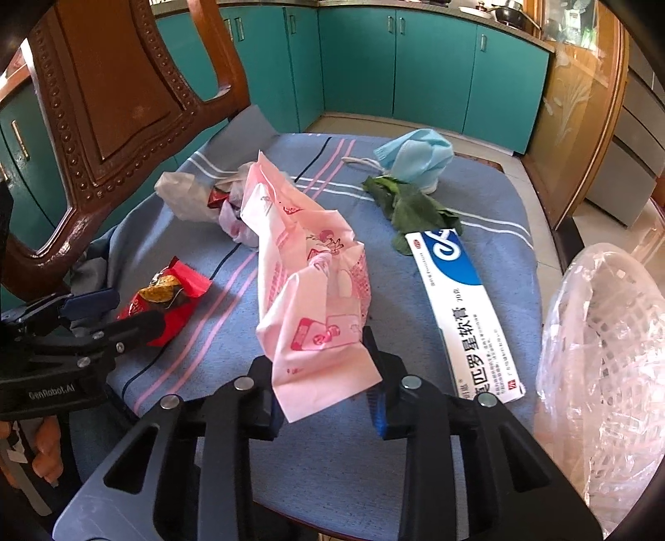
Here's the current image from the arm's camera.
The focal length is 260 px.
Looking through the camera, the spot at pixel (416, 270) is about 18.4 centimetres away.
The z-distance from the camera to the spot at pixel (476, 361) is 11.8 centimetres.
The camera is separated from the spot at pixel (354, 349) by 8.3 centimetres.
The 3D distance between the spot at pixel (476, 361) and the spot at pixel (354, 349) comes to 8.5 centimetres.
